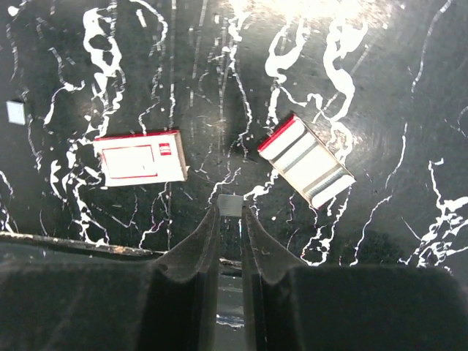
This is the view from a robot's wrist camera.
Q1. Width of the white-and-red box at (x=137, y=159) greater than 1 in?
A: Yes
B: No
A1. A

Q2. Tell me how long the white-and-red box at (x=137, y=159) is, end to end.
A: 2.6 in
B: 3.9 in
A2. A

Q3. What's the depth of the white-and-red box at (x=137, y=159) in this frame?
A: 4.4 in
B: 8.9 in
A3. B

